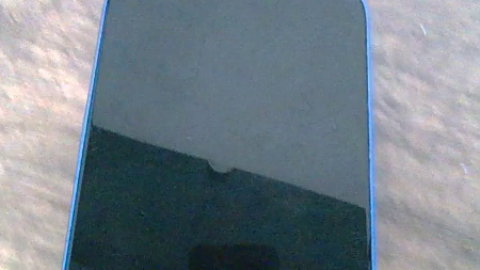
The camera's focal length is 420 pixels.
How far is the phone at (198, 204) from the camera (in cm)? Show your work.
True size ≈ 7.1 cm
Endpoints: (72, 205), (372, 203)
Size in pixels = sqrt((372 - 72)^2 + (205 - 203)^2) = 300 px
Distance = focal length * true size / size in pixels = 420 * 7.1 / 300 = 9.9 cm
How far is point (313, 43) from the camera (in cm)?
10.7
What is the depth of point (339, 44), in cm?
10.7
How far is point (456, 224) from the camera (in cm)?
10.5
